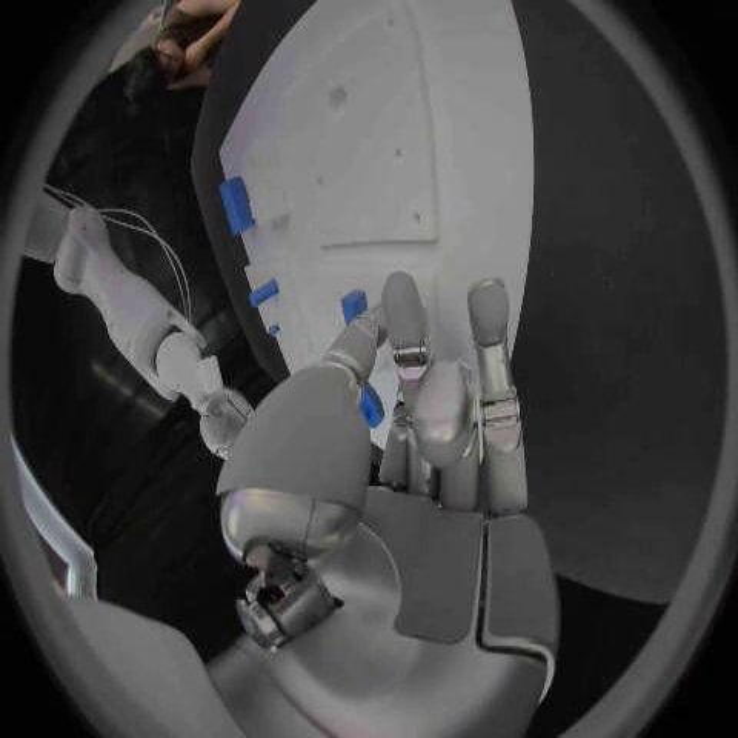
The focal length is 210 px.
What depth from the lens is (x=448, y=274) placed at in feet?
0.394

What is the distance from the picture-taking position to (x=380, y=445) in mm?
290

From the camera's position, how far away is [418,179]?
93 millimetres

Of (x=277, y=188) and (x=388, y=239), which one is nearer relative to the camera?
(x=388, y=239)

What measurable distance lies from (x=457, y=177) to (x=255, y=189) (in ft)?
0.716

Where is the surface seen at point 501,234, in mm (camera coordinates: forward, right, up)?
(88, 69, 57)

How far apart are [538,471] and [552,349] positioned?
98mm

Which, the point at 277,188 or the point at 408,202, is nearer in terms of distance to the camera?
the point at 408,202

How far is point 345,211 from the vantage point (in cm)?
13.4

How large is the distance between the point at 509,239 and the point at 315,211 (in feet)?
0.476

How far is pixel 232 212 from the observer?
8.25 inches

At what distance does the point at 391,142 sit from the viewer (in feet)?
0.295

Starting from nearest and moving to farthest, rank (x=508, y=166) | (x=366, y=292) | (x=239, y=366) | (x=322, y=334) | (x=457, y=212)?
1. (x=508, y=166)
2. (x=457, y=212)
3. (x=366, y=292)
4. (x=322, y=334)
5. (x=239, y=366)

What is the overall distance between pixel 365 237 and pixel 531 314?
0.115 metres

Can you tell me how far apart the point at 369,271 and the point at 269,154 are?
14.4 centimetres

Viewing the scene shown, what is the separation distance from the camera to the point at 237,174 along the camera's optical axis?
0.691 feet

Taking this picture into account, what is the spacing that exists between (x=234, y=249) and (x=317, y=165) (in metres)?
0.349

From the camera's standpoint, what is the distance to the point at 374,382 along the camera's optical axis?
22.4 cm

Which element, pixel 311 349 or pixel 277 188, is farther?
pixel 311 349

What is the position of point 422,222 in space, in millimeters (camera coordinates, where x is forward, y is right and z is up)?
(105, 29, 67)

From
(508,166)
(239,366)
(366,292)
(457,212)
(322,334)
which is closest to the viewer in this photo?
(508,166)

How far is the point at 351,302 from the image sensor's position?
6.02 inches

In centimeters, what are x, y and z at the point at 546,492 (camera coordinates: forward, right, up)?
(14.1, 16.4, -9.2)
